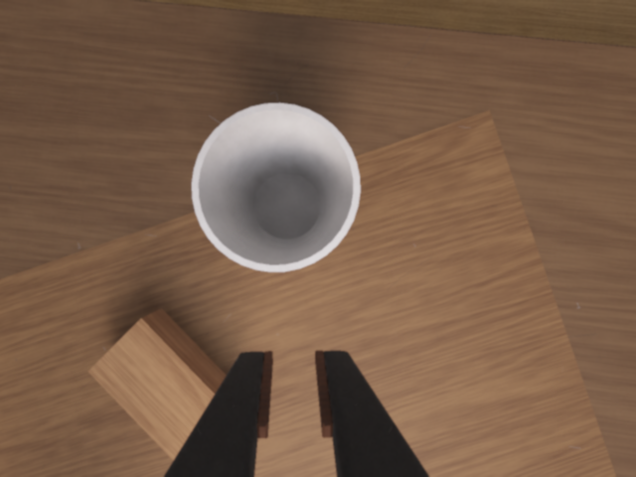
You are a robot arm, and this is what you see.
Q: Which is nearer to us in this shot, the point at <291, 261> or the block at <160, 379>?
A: That would be the point at <291, 261>.
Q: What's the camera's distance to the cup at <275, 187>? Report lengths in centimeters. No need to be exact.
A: Close to 27 cm.
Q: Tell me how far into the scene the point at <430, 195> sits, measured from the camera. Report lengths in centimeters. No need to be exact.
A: Maybe 28 cm.
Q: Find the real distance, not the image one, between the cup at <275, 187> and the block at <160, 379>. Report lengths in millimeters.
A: They're about 148 mm apart.
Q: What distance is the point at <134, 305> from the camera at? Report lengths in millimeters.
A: 274 mm.
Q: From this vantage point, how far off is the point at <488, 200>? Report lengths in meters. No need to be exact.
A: Its depth is about 0.28 m.
